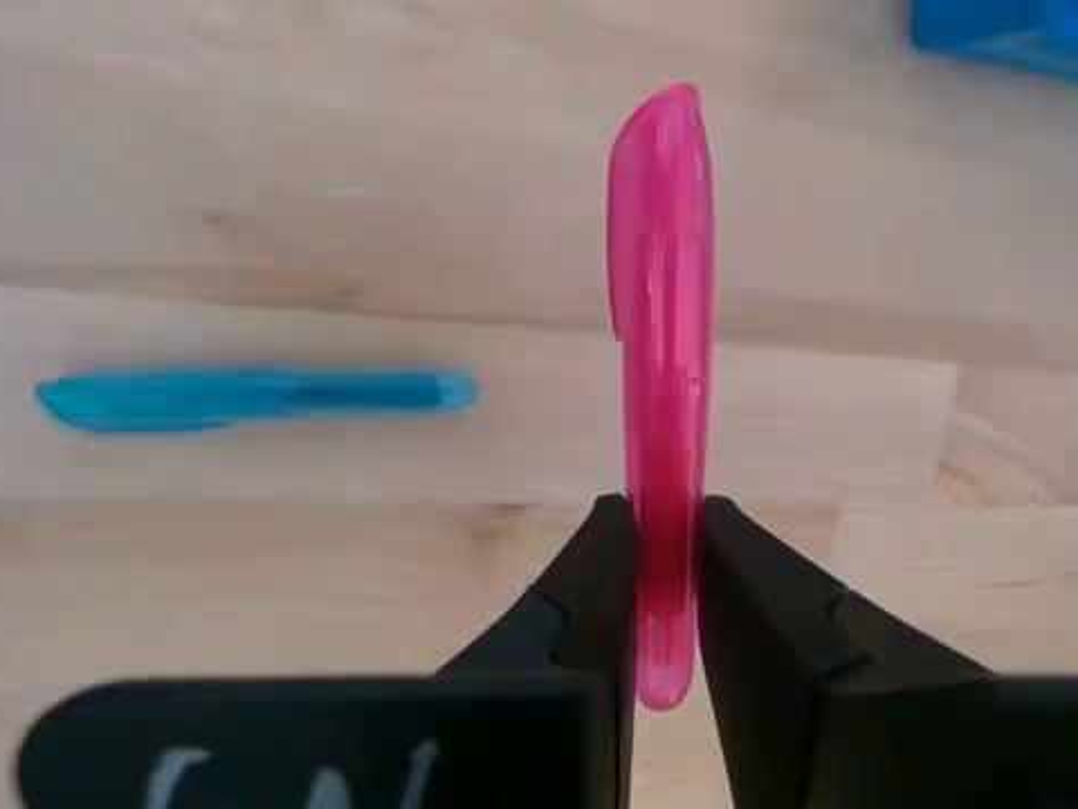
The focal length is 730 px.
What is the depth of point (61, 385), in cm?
14.8
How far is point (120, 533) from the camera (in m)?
0.16
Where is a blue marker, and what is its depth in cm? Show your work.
Position in the image: (248, 398)
Edges: (254, 365), (257, 421)
Apparent size = sqrt((257 - 254)**2 + (421 - 365)**2) = 56 px
True size ~ 1.3 cm
Distance from the camera = focal length * true size / apparent size = 730 * 1.3 / 56 = 16.9 cm
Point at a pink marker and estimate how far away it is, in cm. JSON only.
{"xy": [661, 338], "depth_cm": 9.7}
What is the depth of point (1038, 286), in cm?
22.8
